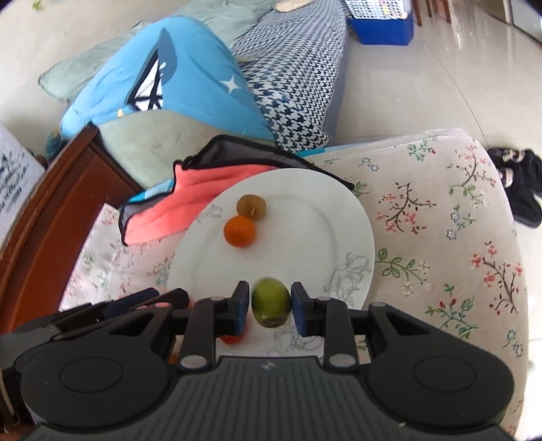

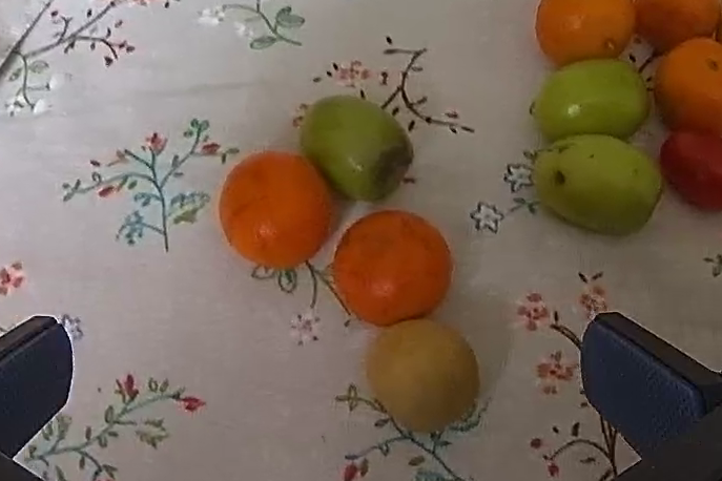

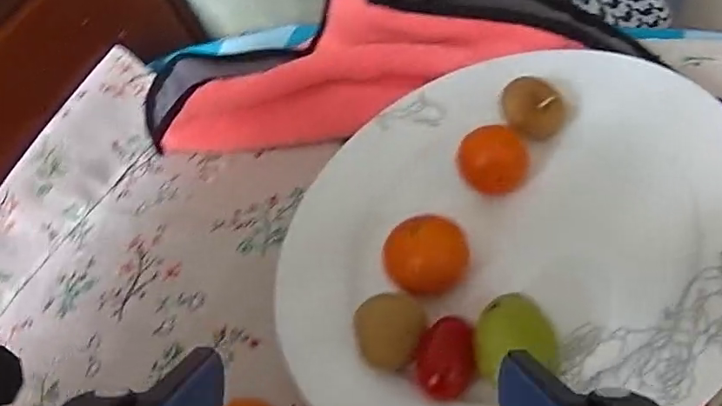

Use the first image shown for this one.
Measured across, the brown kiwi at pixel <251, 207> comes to 30mm.
